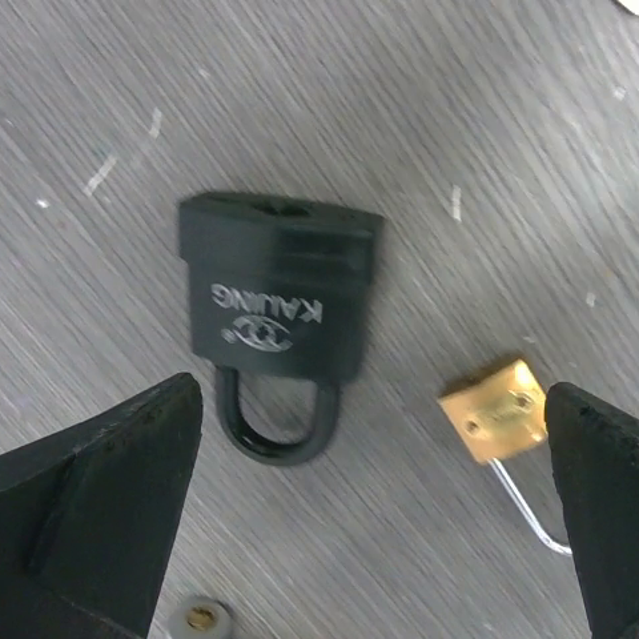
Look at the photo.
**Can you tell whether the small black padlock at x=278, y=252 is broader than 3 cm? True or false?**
True

